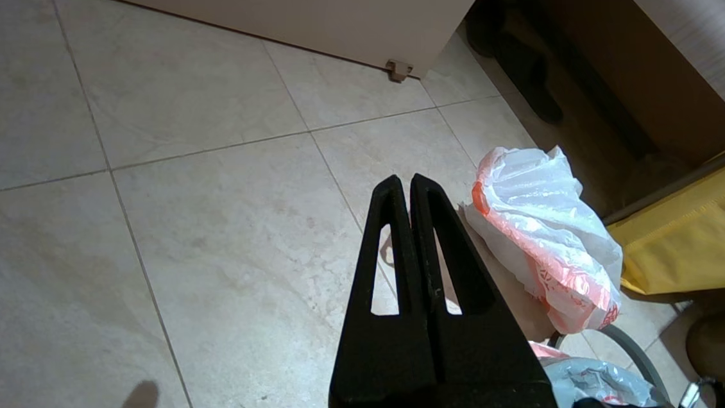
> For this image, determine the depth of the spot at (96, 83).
about 0.604 m
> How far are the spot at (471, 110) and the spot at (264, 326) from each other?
about 0.600 m
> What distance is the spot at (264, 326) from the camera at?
about 0.531 m
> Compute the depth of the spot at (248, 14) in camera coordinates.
about 0.708 m
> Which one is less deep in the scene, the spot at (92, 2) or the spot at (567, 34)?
the spot at (92, 2)
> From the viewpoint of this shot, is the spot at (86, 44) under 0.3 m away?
no
